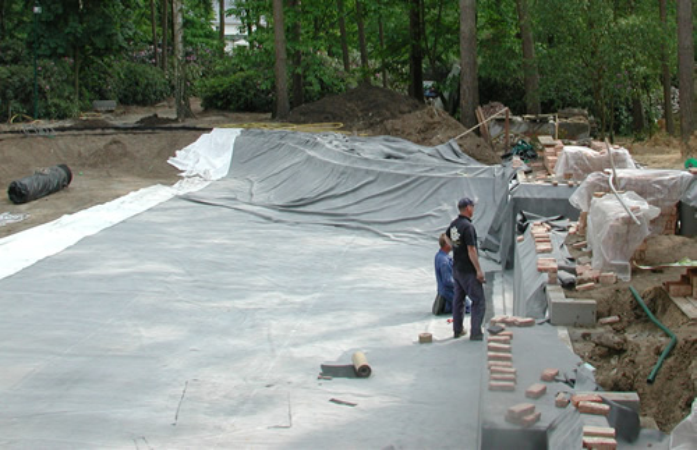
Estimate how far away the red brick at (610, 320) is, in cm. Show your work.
Opposite edges: (598, 322), (620, 318)
Physical size ≈ 20.7 cm
Size in pixels = √((620 − 598)² + (322 − 318)²) = 22 px
Focal length ≈ 830 px
Depth = focal length × physical size ÷ size in pixels = 830 × 20.7 ÷ 22 = 781.0 cm
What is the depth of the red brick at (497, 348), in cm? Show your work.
Opposite edges: (487, 346), (511, 348)
Physical size ≈ 19.4 cm
Size in pixels = √((511 − 487)² + (348 − 346)²) = 24 px
Depth = focal length × physical size ÷ size in pixels = 830 × 19.4 ÷ 24 = 670.9 cm
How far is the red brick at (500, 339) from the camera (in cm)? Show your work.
Opposite edges: (486, 339), (510, 339)
Physical size ≈ 19.7 cm
Size in pixels = 510 − 486 = 24 px
Depth = focal length × physical size ÷ size in pixels = 830 × 19.7 ÷ 24 = 681.3 cm
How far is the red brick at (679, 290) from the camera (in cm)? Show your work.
Opposite edges: (665, 289), (691, 289)
Physical size ≈ 24.7 cm
Size in pixels = 691 − 665 = 26 px
Depth = focal length × physical size ÷ size in pixels = 830 × 24.7 ÷ 26 = 788.5 cm
